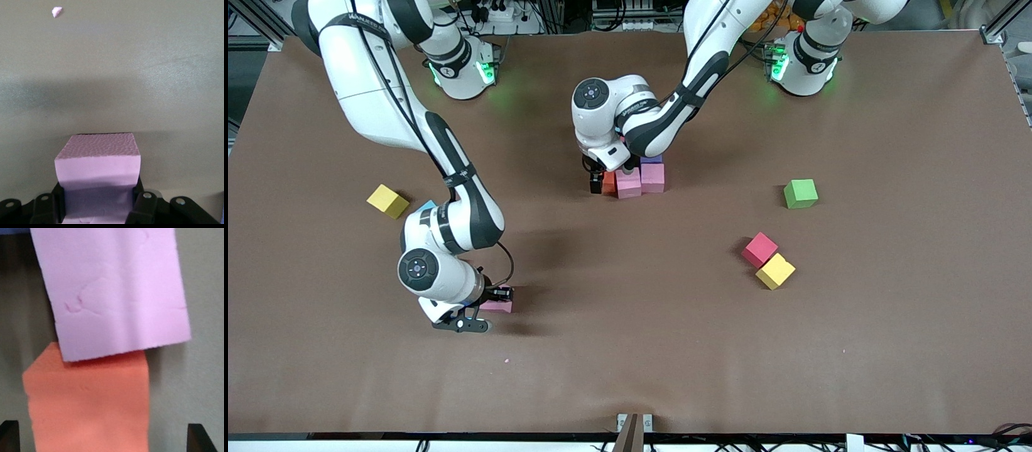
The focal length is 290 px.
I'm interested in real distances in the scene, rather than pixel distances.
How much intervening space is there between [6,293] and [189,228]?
0.12 meters

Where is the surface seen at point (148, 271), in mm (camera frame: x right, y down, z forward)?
(16, -29, 119)

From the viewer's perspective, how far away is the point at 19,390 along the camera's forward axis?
19.7cm

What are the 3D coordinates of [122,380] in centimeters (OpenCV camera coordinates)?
(0.5, 1.8, 12.8)

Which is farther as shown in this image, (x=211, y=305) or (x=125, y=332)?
(x=211, y=305)

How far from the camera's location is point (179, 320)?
0.406 ft

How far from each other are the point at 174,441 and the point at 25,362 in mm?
117

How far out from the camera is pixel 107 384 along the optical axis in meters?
0.13

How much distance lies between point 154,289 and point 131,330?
0.02 m

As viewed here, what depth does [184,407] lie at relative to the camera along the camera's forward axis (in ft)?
0.64

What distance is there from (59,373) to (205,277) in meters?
0.11

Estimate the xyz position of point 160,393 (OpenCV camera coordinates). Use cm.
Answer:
(3.3, 3.6, 19.4)

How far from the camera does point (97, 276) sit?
120 millimetres

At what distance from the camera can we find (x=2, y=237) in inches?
6.89

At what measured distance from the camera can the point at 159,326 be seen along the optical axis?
4.90 inches

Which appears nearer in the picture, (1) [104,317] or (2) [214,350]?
(1) [104,317]

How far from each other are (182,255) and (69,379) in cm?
10.4

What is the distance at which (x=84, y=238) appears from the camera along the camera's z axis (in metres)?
0.12

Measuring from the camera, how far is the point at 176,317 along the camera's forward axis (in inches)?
4.86

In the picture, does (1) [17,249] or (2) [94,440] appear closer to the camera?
(2) [94,440]

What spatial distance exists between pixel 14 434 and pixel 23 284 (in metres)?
0.09
